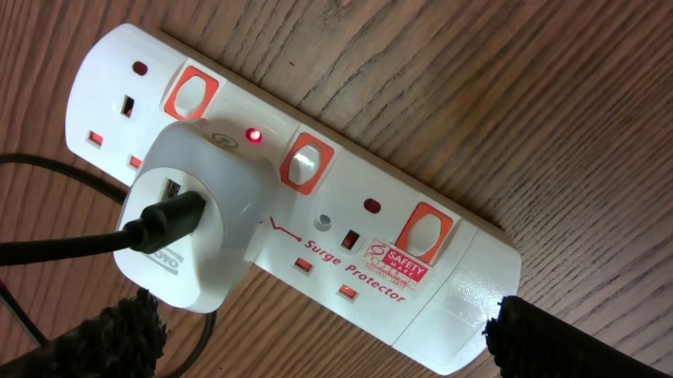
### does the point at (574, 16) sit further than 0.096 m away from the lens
Yep.

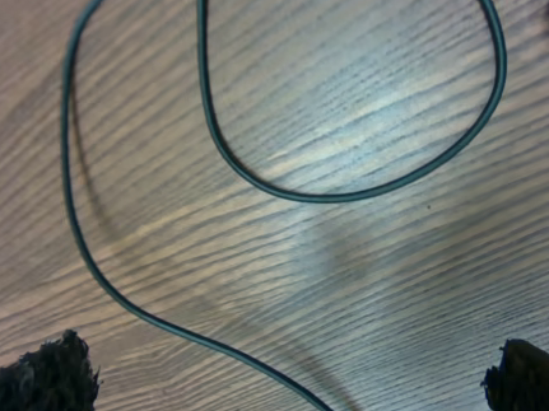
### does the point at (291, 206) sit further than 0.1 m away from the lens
Yep.

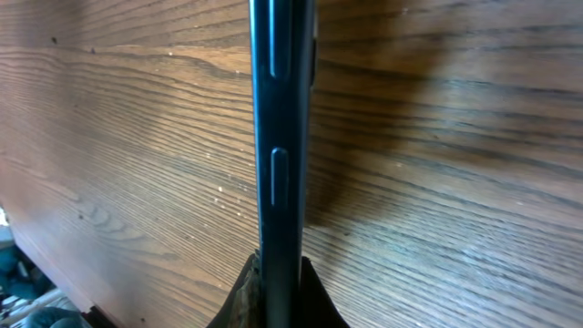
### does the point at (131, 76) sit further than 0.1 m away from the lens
Yep.

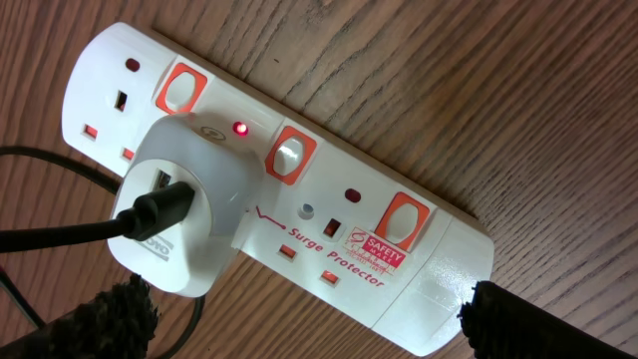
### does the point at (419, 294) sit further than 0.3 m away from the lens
Nope.

